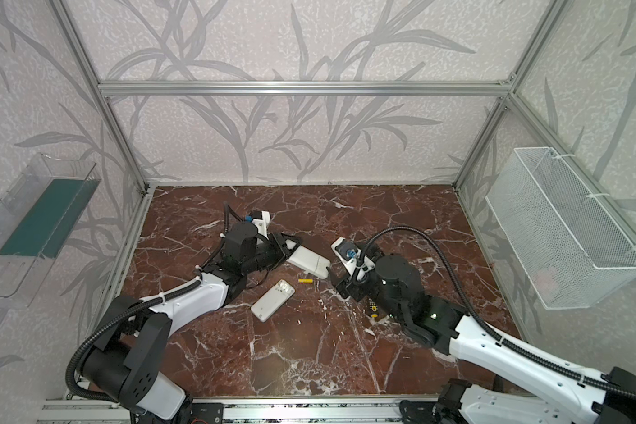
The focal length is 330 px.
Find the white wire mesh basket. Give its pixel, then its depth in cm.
(574, 253), 63.8 cm
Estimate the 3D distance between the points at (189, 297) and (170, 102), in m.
0.705
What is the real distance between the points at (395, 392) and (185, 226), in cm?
79.4
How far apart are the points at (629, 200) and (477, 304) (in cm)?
42.5
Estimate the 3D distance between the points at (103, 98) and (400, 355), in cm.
109.7
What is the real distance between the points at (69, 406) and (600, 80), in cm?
142.4
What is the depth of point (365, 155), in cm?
120.8
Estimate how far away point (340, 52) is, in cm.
92.0
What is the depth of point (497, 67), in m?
0.947
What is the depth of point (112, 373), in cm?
44.8
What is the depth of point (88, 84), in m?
0.937
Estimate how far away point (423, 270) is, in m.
1.015
